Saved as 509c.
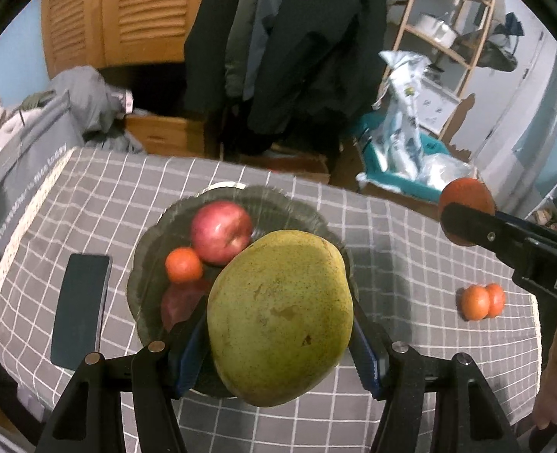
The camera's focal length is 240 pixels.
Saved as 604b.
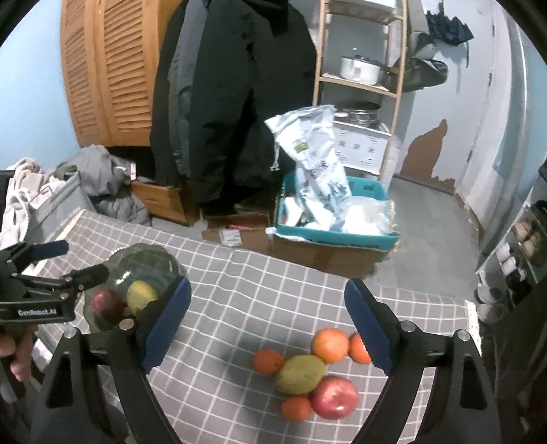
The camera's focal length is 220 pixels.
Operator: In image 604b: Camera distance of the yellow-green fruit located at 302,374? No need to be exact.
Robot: ~25 cm.
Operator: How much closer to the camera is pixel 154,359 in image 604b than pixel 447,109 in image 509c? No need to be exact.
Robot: 51 cm.
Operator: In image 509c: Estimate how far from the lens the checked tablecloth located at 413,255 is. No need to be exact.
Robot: ~33 cm.
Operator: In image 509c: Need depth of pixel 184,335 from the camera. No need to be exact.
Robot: ~8 cm.
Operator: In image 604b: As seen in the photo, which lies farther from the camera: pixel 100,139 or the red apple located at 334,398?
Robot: Pixel 100,139.
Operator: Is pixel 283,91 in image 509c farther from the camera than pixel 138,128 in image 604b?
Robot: No.
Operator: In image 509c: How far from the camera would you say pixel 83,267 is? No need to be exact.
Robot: ~23 cm.
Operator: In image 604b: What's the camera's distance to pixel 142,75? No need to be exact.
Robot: ~55 cm.
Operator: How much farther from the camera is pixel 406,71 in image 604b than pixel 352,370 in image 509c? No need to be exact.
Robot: 32 cm.
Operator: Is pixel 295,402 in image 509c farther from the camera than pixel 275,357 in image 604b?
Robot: No.
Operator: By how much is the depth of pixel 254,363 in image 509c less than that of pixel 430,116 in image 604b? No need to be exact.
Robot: 105 cm.
